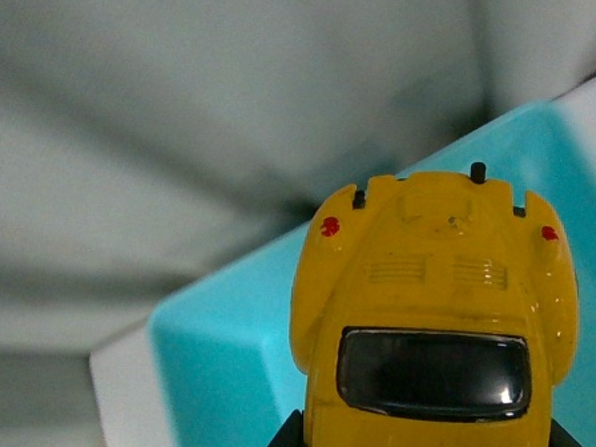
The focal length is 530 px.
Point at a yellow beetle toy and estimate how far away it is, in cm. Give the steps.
Location: (430, 377)
Edges: (307, 388), (554, 388)
Size in the image = 554 - 307 = 247 px
Physical size ~ 3.6 cm
Depth = focal length * physical size / size in the image = 530 * 3.6 / 247 = 7.7 cm
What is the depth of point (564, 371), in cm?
8.2
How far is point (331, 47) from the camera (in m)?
0.205
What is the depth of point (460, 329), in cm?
7.5
